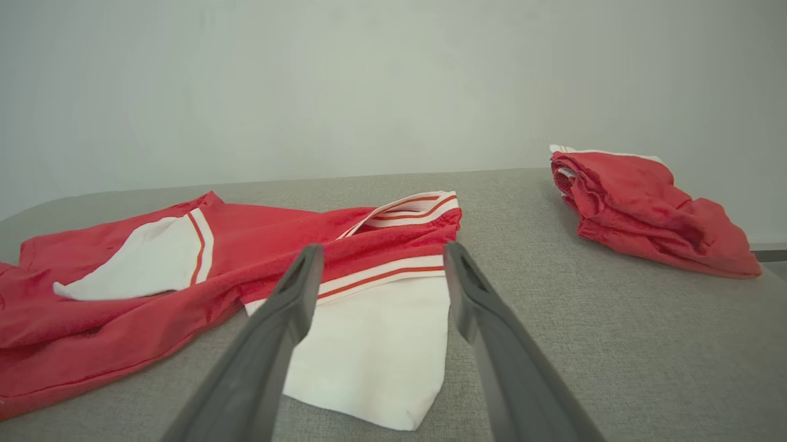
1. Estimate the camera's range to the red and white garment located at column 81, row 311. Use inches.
Approx. 8.5 inches.
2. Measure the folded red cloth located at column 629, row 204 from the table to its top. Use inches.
Approx. 2.3 inches.
